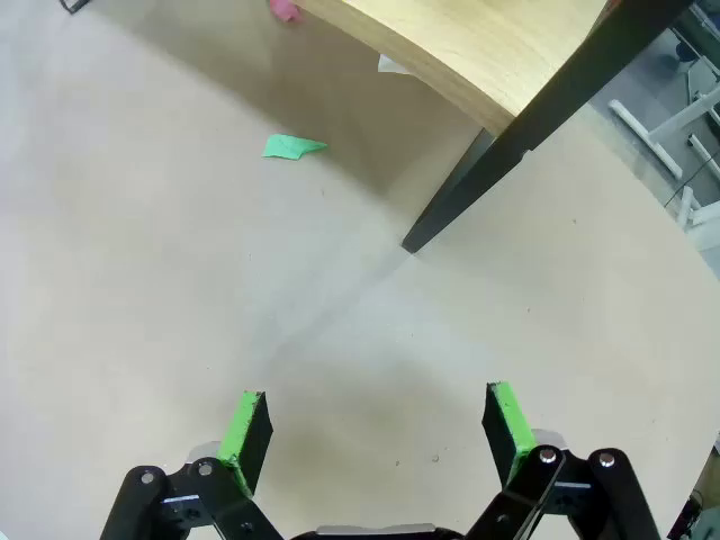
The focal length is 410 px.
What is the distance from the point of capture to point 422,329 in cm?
26.1

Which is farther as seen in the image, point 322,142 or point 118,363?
point 322,142

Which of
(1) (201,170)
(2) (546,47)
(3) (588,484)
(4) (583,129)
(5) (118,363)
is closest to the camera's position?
(3) (588,484)

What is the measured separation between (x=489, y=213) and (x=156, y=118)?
0.848 ft

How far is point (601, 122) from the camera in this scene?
1303 millimetres

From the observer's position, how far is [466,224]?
0.906 ft

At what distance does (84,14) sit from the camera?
267 millimetres

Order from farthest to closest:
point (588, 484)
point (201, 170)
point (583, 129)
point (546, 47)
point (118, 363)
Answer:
point (583, 129) → point (201, 170) → point (118, 363) → point (546, 47) → point (588, 484)

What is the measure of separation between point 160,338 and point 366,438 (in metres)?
0.149

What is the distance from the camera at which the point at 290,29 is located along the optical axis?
28.6 centimetres

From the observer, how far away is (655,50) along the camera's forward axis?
56.81 inches

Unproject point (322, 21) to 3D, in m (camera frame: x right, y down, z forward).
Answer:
(-0.032, -0.219, 0.290)

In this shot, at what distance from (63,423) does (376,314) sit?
9.43 inches

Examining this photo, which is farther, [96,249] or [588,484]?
[96,249]

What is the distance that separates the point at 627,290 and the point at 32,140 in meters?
0.518

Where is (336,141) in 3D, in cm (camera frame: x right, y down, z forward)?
(-1.7, -10.0, 27.4)

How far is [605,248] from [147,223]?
0.350 meters

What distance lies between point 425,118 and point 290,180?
0.113 meters

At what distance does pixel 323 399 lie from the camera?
24.7cm

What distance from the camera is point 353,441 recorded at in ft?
0.806

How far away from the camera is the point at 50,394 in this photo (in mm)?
222

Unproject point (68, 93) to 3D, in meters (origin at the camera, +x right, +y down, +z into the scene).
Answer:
(-0.251, -0.162, 0.254)

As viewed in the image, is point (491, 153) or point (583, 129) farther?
point (583, 129)
